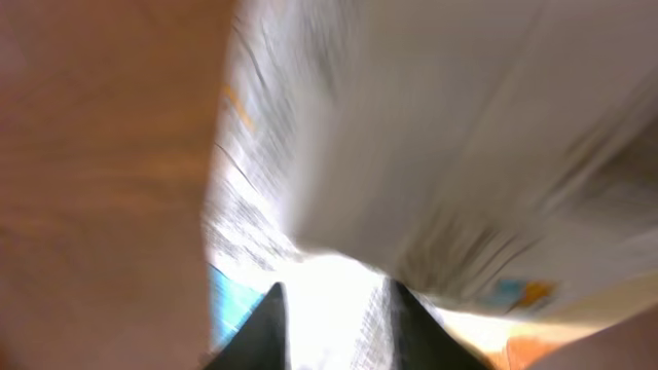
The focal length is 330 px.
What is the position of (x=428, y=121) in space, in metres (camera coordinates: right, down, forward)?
(0.034, -0.021, 0.111)

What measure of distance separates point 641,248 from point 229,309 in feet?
0.585

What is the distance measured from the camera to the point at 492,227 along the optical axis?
115mm

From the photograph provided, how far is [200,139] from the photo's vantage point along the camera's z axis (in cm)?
14.9

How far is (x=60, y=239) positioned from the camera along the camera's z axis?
0.227 meters

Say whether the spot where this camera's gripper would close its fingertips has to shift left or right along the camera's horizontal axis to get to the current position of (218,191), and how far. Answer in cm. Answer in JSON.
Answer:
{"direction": "left", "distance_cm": 5.0}

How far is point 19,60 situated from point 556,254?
265mm

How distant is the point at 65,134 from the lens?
0.604 ft

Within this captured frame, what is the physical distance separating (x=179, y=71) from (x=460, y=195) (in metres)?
0.123

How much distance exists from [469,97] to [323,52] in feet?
0.167

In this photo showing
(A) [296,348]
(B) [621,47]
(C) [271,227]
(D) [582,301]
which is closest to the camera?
(B) [621,47]

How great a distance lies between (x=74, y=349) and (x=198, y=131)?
264 mm

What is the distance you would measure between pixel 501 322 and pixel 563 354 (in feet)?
0.076

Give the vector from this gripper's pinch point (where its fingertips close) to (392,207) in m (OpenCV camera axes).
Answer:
(0.025, -0.026, 0.032)

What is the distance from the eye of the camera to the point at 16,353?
335mm

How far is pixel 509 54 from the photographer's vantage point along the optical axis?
96 millimetres

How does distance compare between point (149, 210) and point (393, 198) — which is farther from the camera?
point (149, 210)

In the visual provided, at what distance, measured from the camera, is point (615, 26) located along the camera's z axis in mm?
86

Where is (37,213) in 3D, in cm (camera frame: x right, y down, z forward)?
(-19.7, 2.0, 22.6)

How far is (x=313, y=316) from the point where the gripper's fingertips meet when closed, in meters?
0.074

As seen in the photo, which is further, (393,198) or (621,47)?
(393,198)

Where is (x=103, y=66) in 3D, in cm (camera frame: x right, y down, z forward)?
(-10.5, -5.5, 15.6)

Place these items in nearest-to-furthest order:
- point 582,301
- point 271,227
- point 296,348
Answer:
point 582,301 < point 271,227 < point 296,348

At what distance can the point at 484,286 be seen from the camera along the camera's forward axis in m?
0.123

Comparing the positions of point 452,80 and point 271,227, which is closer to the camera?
point 452,80

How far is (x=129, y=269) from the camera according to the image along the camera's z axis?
208mm

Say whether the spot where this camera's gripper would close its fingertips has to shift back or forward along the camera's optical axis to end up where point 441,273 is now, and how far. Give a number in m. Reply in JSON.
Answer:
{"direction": "forward", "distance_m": 0.033}
